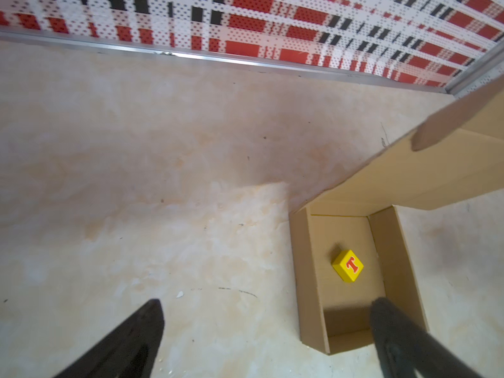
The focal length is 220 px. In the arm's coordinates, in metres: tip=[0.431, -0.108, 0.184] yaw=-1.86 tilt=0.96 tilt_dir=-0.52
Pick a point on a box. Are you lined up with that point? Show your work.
Box: at (308, 281)
Where the gripper would land if it went straight down: (217, 307)
Error right in the picture ≈ 0.099 m
Error up in the picture ≈ 0.023 m
Picture right, in the arm's axes = (cos(yaw), sin(yaw)) = (cos(-1.86), sin(-1.86)) = (-0.285, -0.958)
Picture up, in the arm's axes = (-sin(yaw), cos(yaw)) = (0.958, -0.285)
Move = error right × picture right + error up × picture up = 0.099 × (-0.285, -0.958) + 0.023 × (0.958, -0.285) = (-0.006, -0.101) m
New position = tip + move = (0.431, -0.108) + (-0.006, -0.101) = (0.425, -0.209) m
Distance to move = √((-0.006)² + (-0.101)²) = 0.101 m
Lined up (within 0.02 m)? 0.101 ≥ 0.02, so no
